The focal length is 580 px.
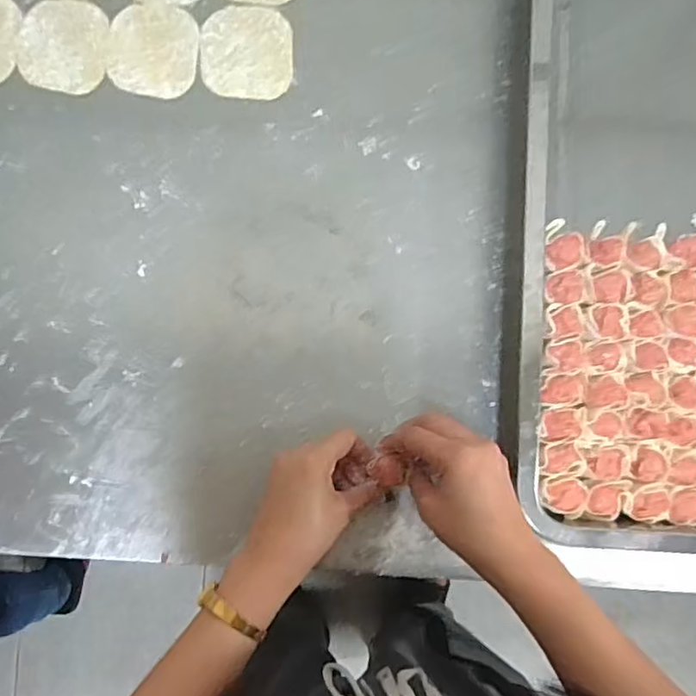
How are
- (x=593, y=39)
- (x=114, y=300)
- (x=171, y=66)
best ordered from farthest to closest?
(x=593, y=39) → (x=171, y=66) → (x=114, y=300)

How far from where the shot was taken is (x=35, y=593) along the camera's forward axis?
0.89m

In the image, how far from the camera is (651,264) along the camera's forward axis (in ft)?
1.66

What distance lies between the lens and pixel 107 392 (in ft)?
1.51

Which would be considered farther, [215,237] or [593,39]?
[593,39]

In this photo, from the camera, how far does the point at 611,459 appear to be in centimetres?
46.5

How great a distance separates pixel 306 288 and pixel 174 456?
0.589ft

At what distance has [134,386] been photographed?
1.525 ft

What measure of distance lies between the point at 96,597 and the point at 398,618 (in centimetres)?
64.8

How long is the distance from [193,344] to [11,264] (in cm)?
17.2

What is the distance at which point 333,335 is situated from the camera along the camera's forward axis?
0.50 meters

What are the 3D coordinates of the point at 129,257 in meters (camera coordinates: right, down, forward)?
(-0.188, -0.074, 0.488)

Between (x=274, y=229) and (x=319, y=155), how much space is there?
2.92 inches

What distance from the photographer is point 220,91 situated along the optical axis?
53.2 cm

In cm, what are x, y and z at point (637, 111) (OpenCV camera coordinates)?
(30.8, -24.9, 75.7)

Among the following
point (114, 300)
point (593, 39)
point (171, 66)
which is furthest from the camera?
point (593, 39)

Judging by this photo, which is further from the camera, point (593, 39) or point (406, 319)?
point (593, 39)

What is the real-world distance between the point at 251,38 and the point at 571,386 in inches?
15.58

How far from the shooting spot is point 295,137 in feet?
1.75

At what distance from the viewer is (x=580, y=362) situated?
1.570 feet

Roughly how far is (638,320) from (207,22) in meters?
0.44

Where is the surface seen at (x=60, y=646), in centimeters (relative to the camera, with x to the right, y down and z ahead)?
(-62.8, 64.9, 109.7)
